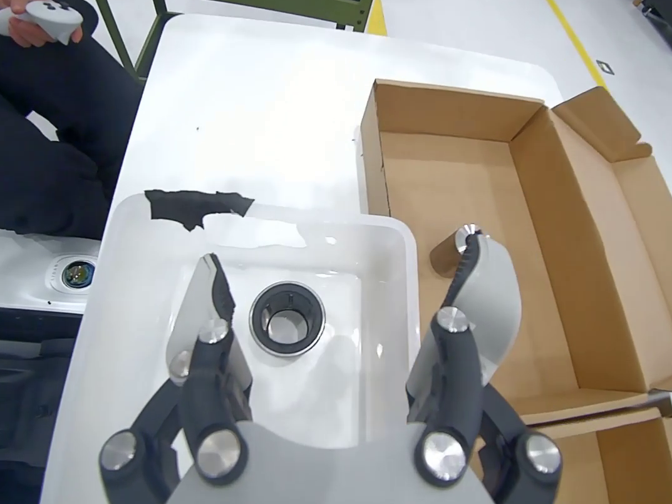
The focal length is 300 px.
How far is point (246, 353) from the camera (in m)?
0.25
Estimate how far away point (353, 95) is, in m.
0.38
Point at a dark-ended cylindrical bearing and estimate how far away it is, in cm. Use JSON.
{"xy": [287, 317], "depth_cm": 26.9}
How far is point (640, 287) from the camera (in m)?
0.29
